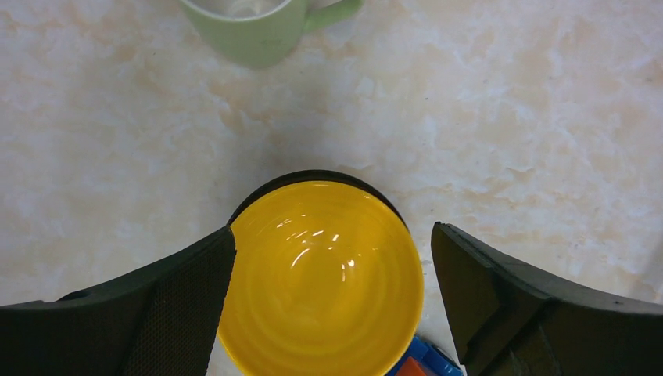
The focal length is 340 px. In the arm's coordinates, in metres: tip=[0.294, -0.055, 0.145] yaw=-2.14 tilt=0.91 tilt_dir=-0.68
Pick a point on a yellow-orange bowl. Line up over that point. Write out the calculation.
Yellow-orange bowl: at (320, 313)
Spot straight below the gripper: (323, 222)
Error right in the picture ≈ 0.000 m
Error up in the picture ≈ -0.062 m
Picture right, in the arm's axes = (cos(yaw), sin(yaw)) = (cos(-2.14), sin(-2.14)) = (-0.539, -0.842)
Picture up, in the arm's axes = (-sin(yaw), cos(yaw)) = (0.842, -0.539)
Move = error right * picture right + error up * picture up = 0.000 * (-0.539, -0.842) + (-0.062) * (0.842, -0.539) = (-0.052, 0.033) m
Goal = tip + move = (0.294, -0.055) + (-0.052, 0.033) = (0.242, -0.022) m
Distance to move = sqrt((-0.052)^2 + 0.033^2) = 0.062 m
Already lined up (within 0.02 m)? 0.062 >= 0.02, so no
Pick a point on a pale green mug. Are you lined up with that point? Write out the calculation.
Pale green mug: at (256, 38)
Spot straight below the gripper: (323, 222)
Error right in the picture ≈ -0.040 m
Error up in the picture ≈ 0.109 m
Picture right, in the arm's axes = (cos(yaw), sin(yaw)) = (cos(-2.14), sin(-2.14)) = (-0.539, -0.842)
Picture up, in the arm's axes = (-sin(yaw), cos(yaw)) = (0.842, -0.539)
Move = error right * picture right + error up * picture up = -0.040 * (-0.539, -0.842) + 0.109 * (0.842, -0.539) = (0.113, -0.025) m
Goal = tip + move = (0.294, -0.055) + (0.113, -0.025) = (0.407, -0.080) m
Distance to move = sqrt(0.113^2 + (-0.025)^2) = 0.116 m
Lined up (within 0.02 m)? 0.116 >= 0.02, so no
